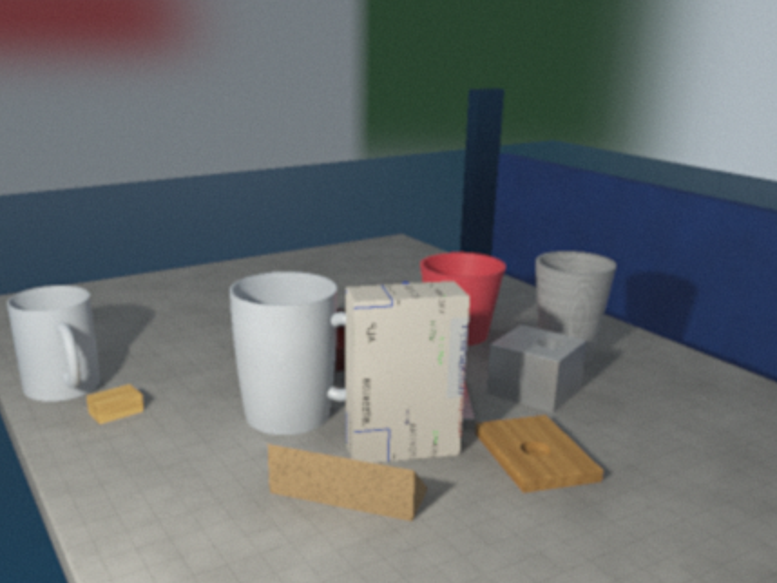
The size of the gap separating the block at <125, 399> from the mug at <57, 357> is 0.014 m.
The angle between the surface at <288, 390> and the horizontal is 85°.
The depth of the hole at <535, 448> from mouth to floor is 0.007 m.
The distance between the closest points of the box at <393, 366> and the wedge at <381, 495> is 0.013 m.
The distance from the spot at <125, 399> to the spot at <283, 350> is 0.159 m.
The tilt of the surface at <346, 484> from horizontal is 90°.
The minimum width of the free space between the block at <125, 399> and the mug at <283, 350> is 0.089 m.
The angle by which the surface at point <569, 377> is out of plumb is 0°.
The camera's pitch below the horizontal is 19°.
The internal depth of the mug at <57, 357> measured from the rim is 0.084 m.
